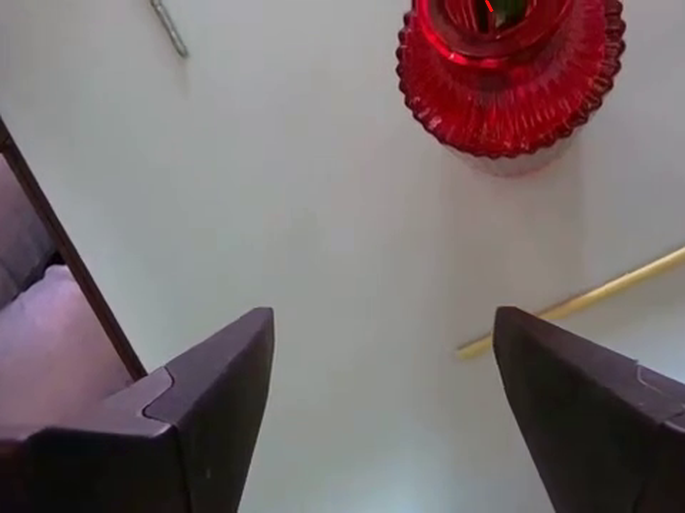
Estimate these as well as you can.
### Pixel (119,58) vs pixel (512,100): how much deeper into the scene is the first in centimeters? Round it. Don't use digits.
Seventeen centimetres

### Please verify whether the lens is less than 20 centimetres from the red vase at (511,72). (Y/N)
Y

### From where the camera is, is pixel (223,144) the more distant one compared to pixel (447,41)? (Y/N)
Y

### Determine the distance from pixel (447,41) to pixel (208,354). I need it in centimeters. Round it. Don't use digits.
Seven centimetres

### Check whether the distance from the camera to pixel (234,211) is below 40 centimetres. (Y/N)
Y

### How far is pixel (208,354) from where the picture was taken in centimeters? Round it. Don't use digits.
Eight centimetres

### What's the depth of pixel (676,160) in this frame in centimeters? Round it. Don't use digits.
Eighteen centimetres

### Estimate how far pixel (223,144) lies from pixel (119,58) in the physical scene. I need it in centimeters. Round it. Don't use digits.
Nine centimetres

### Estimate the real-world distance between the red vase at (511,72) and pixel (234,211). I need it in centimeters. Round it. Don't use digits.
Nineteen centimetres

